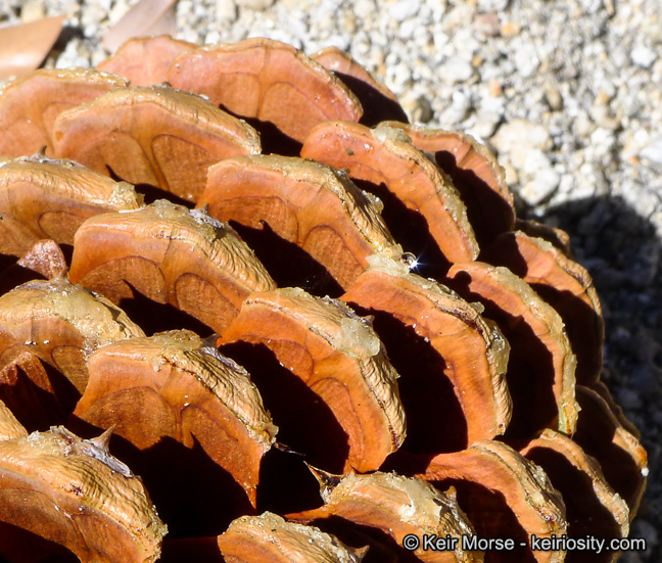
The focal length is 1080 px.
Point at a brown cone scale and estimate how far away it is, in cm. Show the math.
Pixel: (153, 137)
Edge pixels: (55, 131), (259, 147)
Span in the image = √((259 − 55)² + (147 − 131)²) = 205 px
Real span ≈ 2.7 cm
Depth = focal length × real span / span in the image = 1080 × 2.7 / 205 = 14.2 cm
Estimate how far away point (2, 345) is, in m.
0.124
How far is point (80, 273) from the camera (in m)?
0.131
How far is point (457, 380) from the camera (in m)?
0.134
